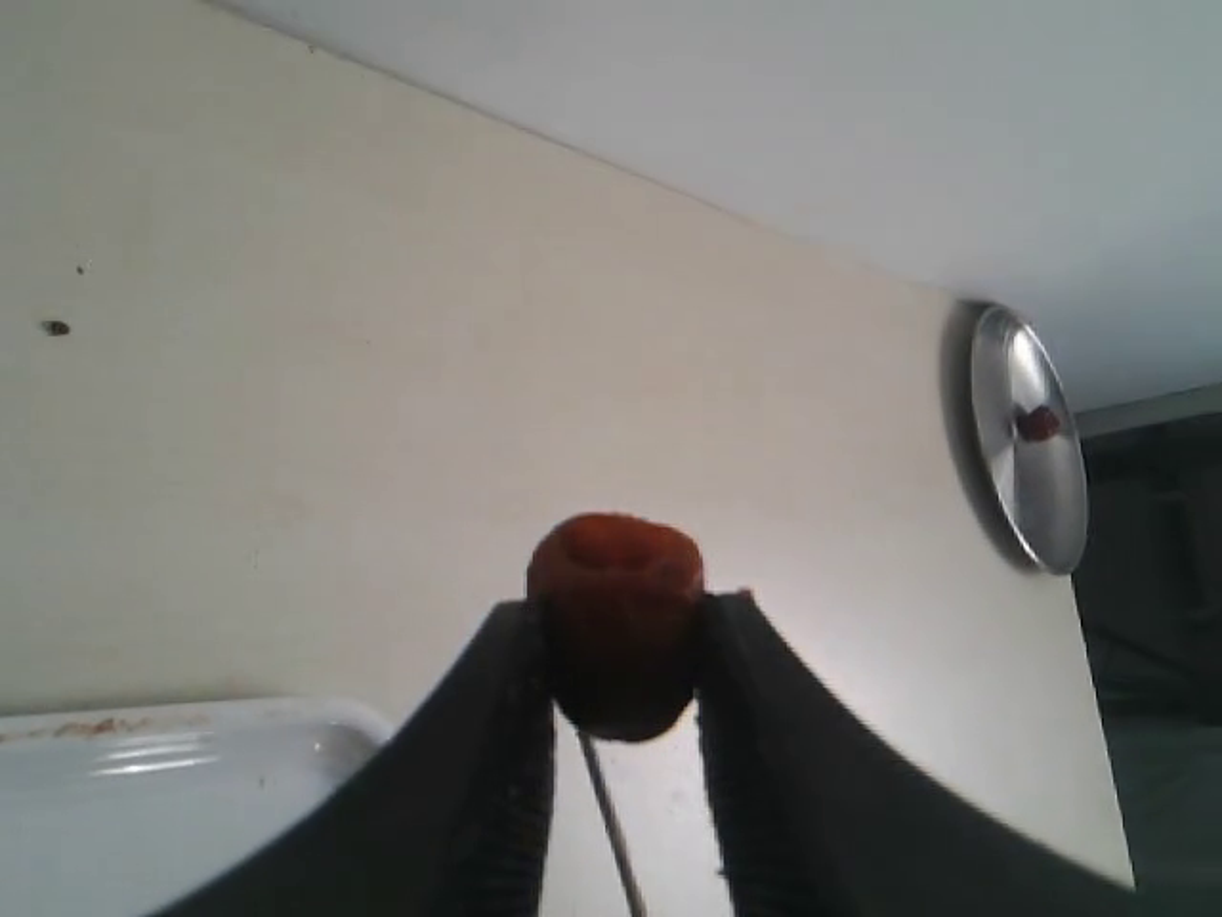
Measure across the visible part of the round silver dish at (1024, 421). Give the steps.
True span ≈ 21.5 cm
Edge pixels: (995, 307), (1062, 574)
Apparent span = sqrt((1062 - 995)^2 + (574 - 307)^2) = 275 px
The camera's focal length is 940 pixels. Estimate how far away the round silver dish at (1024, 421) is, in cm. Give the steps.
Depth = focal length * true span / apparent span = 940 * 21.5 / 275 = 73.5 cm
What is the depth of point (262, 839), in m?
0.250
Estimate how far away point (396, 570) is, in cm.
30.3
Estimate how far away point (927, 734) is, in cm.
53.6
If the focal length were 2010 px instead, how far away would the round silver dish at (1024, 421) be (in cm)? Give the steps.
Depth = focal length * true span / apparent span = 2010 * 21.5 / 275 = 157.1 cm
